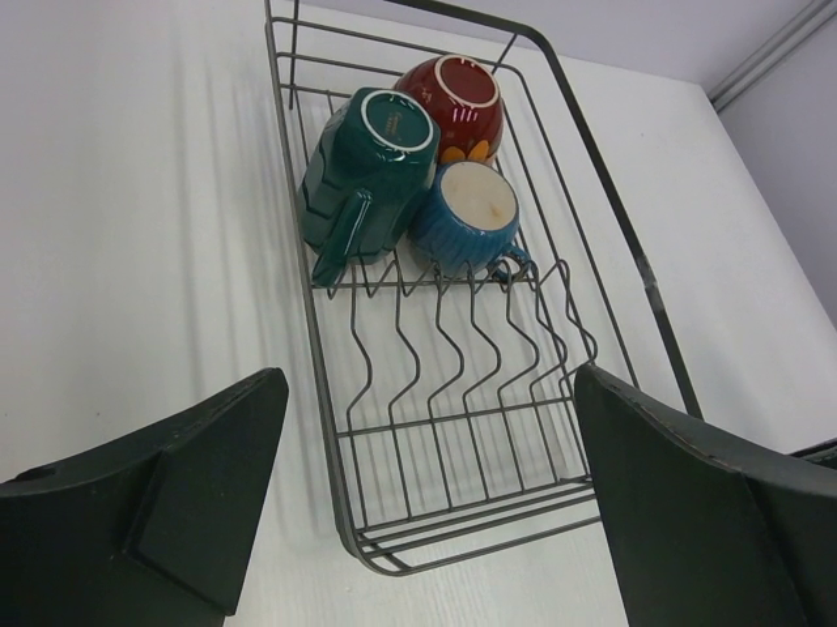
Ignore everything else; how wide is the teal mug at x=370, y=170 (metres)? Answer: About 0.074 m.
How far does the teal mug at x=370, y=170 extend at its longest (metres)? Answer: About 0.131 m.
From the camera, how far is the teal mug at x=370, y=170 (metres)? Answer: About 0.304 m.
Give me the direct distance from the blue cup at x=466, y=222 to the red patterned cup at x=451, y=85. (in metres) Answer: About 0.115 m.
